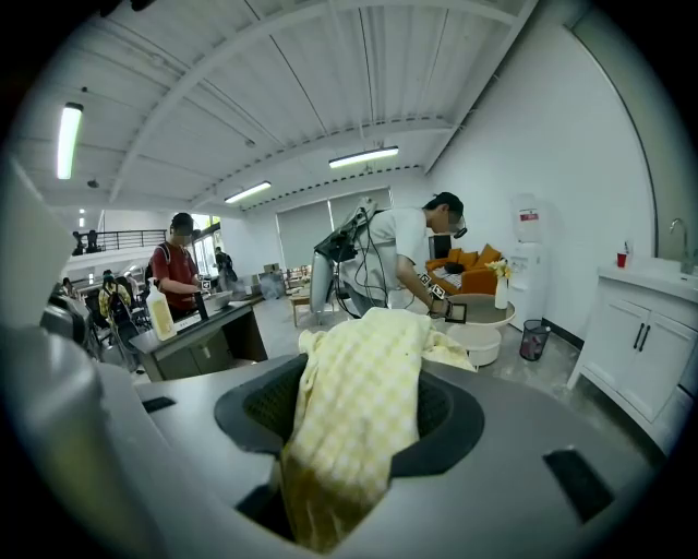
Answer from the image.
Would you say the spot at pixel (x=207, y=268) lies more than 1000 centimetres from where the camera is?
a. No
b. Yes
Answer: a
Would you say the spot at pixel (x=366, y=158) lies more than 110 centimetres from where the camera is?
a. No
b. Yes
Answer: b
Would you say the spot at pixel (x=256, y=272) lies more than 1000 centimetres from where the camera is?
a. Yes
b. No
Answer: b
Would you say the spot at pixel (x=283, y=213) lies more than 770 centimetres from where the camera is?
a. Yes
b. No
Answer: b
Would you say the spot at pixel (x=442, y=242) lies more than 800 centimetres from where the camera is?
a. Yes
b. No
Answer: b
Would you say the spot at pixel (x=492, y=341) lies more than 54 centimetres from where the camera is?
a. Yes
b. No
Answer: a
